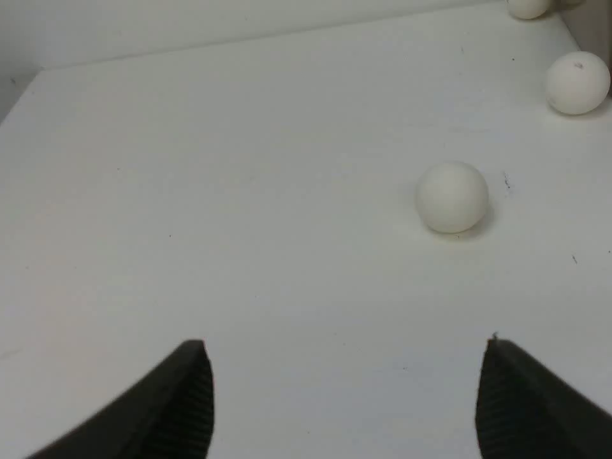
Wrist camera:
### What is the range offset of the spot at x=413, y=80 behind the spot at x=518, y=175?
4.0 inches.

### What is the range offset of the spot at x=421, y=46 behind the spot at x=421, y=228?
6.3 inches.

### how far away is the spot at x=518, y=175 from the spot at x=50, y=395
11.2 inches.

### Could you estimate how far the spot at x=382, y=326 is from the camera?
11.2 inches.

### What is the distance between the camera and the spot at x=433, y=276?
11.9 inches.

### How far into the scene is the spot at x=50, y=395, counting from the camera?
11.4 inches.

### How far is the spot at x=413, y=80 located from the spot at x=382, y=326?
9.4 inches.

